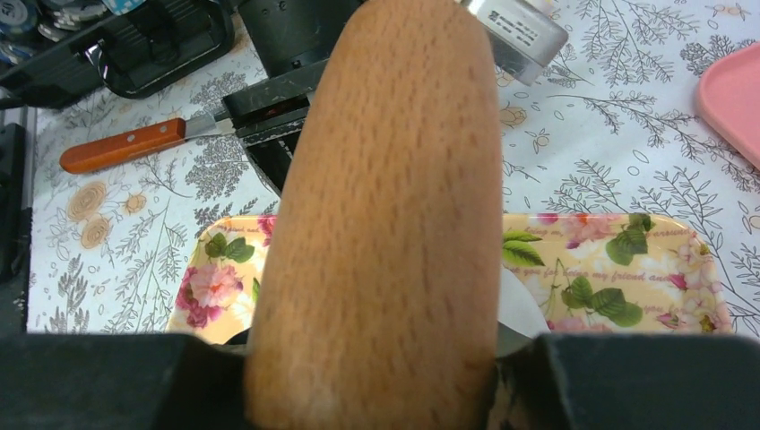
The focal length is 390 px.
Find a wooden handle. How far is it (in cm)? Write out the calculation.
Location: (109, 151)
Edges: (61, 165), (185, 131)
Span in pixels = √((185 - 61)² + (165 - 131)²) = 129 px
Real span ≈ 11.3 cm
Depth = focal length × real span / span in pixels = 390 × 11.3 / 129 = 34.2 cm
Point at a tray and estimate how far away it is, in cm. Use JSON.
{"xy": [616, 272], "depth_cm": 20.3}
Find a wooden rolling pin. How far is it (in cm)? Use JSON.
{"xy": [373, 339], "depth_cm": 4.3}
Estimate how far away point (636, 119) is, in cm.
24.3
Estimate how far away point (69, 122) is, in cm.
39.9
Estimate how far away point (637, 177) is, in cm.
22.6
